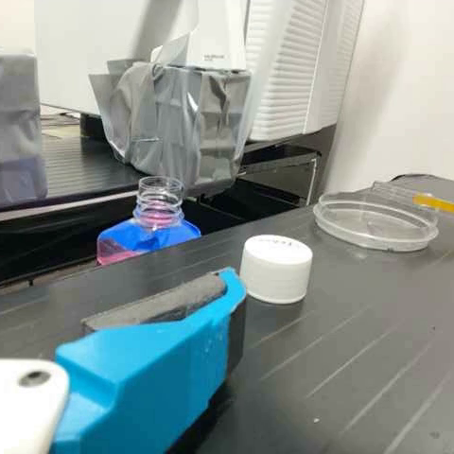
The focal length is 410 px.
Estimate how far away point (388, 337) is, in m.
0.208
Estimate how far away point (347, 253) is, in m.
0.304
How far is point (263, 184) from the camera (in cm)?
77.4
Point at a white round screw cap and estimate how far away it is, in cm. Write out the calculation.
Pixel: (275, 267)
Edges: (240, 264), (309, 274)
Apparent size = sqrt((309 - 240)^2 + (274 - 264)^2) = 70 px
Actual size: about 3.9 cm
Distance = focal length * actual size / apparent size = 410 * 3.9 / 70 = 22.8 cm
